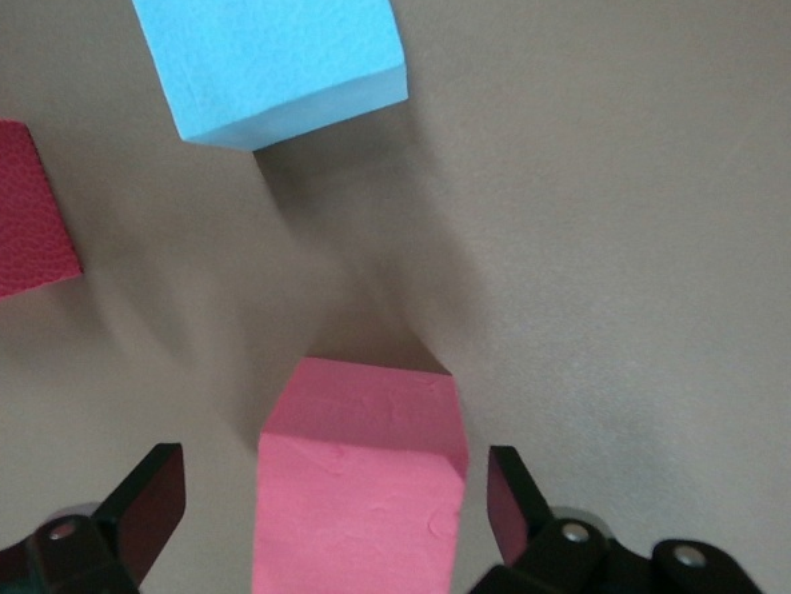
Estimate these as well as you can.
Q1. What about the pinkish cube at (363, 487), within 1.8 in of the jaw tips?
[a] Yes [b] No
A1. [a]

